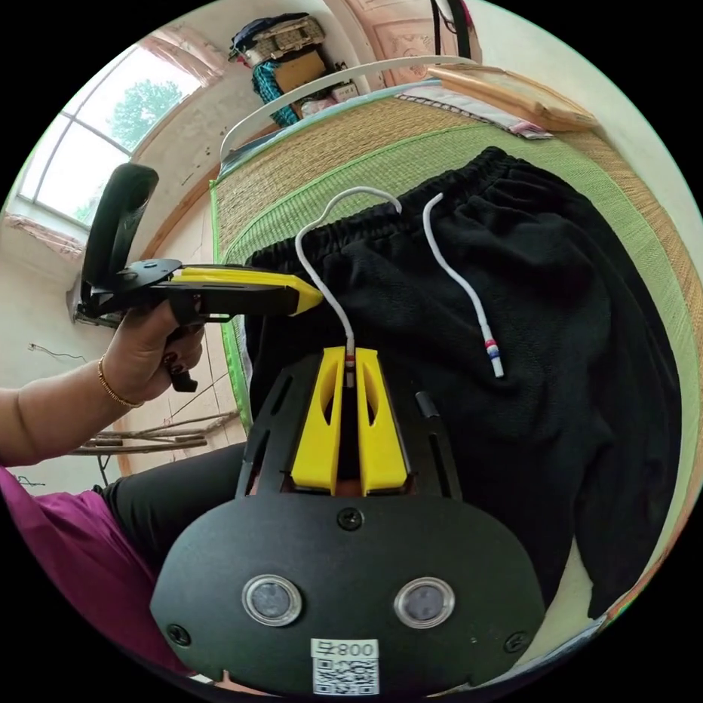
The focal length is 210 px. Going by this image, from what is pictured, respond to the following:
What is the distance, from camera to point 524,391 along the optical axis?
0.423 feet

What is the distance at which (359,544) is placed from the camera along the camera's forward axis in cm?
3.8

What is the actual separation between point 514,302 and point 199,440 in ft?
4.24

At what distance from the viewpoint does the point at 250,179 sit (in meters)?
0.34

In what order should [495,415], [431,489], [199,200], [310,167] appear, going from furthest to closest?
1. [199,200]
2. [310,167]
3. [495,415]
4. [431,489]

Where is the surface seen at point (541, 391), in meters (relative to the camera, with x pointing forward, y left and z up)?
(0.124, -0.148, -0.030)

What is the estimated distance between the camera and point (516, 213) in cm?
15.2

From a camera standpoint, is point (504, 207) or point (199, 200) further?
point (199, 200)

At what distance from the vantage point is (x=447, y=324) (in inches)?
5.98

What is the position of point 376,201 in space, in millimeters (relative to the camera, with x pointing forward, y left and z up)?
(226, -31, 187)

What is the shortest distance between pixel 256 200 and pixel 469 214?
1.147ft

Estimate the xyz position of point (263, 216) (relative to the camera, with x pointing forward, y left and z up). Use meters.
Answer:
(0.285, 0.141, 0.217)

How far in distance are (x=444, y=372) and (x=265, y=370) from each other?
0.518 ft

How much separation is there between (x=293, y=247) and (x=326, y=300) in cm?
7.6

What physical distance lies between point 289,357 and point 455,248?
18.0cm

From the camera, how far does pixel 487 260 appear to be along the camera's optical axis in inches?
6.09

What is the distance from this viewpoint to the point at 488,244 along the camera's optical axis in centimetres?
15.3

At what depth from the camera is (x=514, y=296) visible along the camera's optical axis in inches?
5.82

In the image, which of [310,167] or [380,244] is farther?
[310,167]

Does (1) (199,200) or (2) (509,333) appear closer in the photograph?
(2) (509,333)

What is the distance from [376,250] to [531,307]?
148mm

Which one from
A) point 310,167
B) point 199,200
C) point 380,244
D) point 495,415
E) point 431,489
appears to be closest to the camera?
point 431,489

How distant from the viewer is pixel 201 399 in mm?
1012
